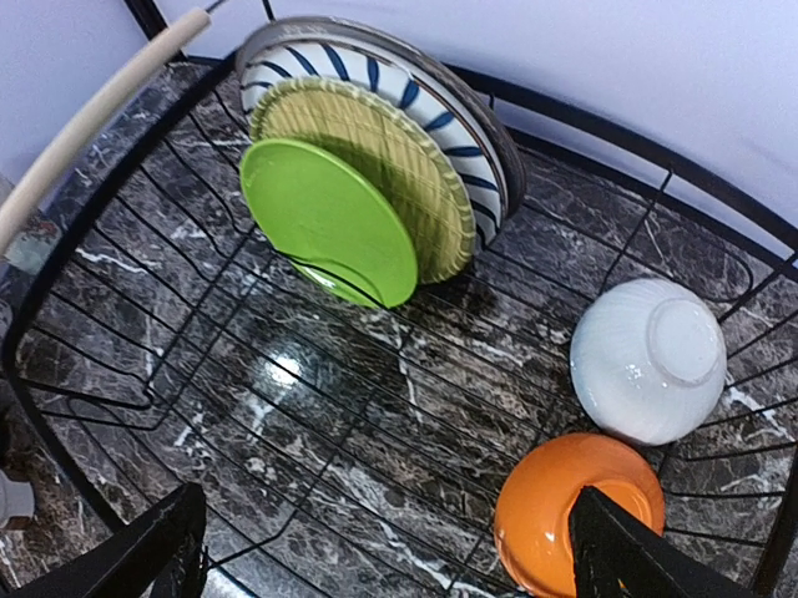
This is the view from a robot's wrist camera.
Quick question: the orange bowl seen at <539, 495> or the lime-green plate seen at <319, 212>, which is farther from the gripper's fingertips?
the lime-green plate
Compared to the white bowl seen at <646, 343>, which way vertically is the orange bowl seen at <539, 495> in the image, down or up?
down
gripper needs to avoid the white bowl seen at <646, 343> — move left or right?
left
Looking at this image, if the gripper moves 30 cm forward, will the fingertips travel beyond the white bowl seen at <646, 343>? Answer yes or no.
yes
